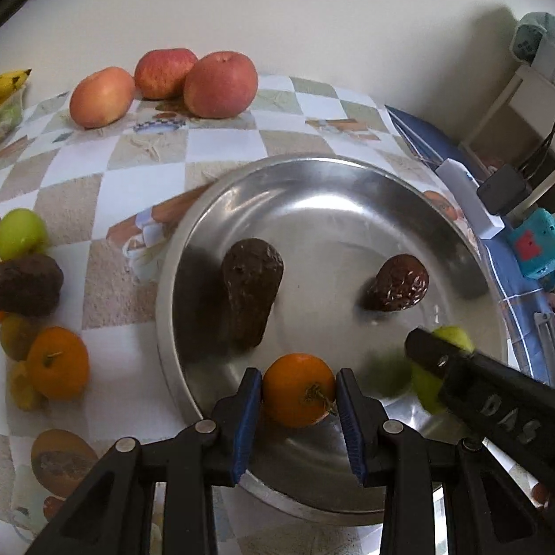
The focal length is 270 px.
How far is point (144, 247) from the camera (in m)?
0.145
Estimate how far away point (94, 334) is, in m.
0.118
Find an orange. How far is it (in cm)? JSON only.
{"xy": [299, 382], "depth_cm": 10.8}
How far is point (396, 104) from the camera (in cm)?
37.4
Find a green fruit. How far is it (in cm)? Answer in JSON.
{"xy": [426, 384], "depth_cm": 13.1}
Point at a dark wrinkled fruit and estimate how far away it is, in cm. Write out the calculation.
Position in the image: (252, 267)
Edge pixels: (248, 239), (263, 335)
Size in the image = √((263 − 248)² + (335 − 239)²) = 97 px
True size ≈ 4.9 cm
Depth = focal length × true size ÷ size in the image = 270 × 4.9 ÷ 97 = 13.6 cm
